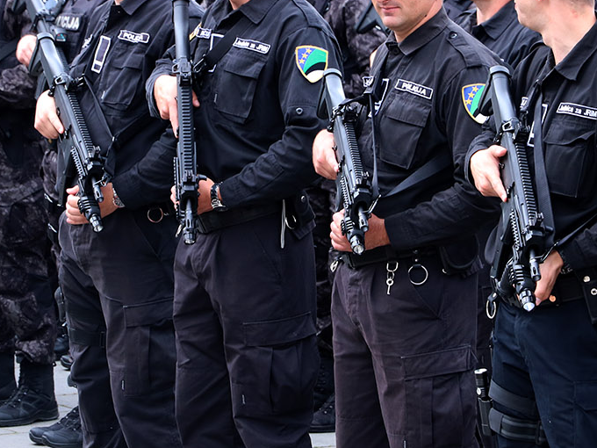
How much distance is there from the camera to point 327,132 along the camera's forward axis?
1116 centimetres

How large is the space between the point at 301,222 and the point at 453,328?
1.18m

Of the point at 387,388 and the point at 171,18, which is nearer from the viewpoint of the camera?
the point at 387,388

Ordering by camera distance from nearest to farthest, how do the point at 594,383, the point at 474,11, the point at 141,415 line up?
the point at 594,383 < the point at 141,415 < the point at 474,11

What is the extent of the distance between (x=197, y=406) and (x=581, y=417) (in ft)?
6.74

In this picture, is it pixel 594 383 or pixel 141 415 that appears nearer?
pixel 594 383

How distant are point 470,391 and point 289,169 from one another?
1.08 metres

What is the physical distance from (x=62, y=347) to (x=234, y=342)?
866 centimetres

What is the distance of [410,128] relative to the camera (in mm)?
10971

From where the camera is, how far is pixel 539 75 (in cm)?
1086

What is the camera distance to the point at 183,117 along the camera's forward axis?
38.8 ft

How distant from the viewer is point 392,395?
10.8 meters

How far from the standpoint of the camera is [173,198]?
462 inches

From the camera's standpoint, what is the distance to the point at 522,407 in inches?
422

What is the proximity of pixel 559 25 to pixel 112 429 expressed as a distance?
317cm

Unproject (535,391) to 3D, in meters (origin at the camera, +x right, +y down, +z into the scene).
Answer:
(0.71, 0.50, 10.59)

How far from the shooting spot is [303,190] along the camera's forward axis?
11739 mm

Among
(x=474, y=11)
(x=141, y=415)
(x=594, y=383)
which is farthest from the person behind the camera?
(x=474, y=11)

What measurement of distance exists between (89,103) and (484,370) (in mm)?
1860

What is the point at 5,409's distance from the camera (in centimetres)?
1767

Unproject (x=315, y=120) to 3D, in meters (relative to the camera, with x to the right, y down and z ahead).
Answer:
(0.06, -0.34, 11.57)

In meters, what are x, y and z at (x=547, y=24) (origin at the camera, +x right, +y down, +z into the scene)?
(0.76, -0.61, 10.71)
